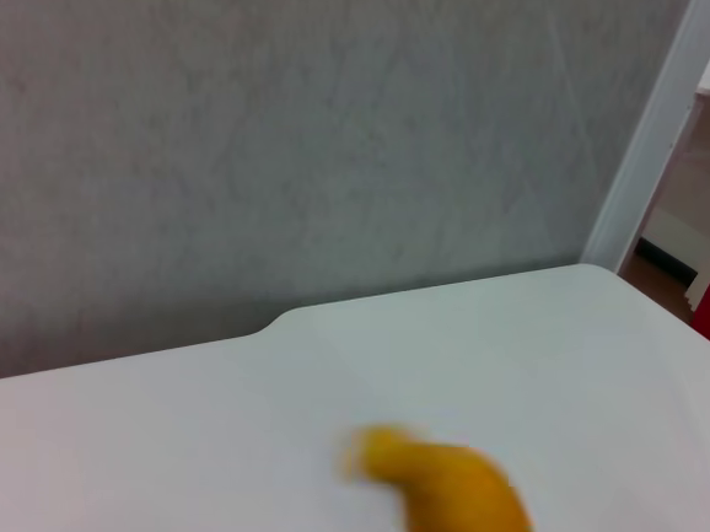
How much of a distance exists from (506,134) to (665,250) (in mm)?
1686

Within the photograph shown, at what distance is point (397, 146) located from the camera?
61.2 cm

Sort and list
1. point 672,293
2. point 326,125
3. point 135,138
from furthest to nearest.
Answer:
point 672,293, point 326,125, point 135,138

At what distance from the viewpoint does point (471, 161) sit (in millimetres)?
667

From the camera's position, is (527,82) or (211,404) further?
(527,82)

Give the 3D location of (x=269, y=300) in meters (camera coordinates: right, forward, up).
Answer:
(-0.072, 0.630, -0.029)

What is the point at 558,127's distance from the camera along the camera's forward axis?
2.312 ft

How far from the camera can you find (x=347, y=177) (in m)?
0.601

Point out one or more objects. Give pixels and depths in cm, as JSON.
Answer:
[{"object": "shallow notch", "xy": [279, 318], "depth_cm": 62.0}]

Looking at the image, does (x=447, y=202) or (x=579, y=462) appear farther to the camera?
(x=447, y=202)

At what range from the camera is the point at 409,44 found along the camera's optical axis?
1.850ft

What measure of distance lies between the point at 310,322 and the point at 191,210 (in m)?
0.146

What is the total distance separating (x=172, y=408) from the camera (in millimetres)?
503

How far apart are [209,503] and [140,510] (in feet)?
0.127

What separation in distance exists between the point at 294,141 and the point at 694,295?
1.729 metres

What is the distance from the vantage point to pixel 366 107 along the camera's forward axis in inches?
22.60

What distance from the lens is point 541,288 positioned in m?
0.759

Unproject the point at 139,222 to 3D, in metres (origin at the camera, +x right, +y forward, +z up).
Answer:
(-0.152, 0.526, 0.030)
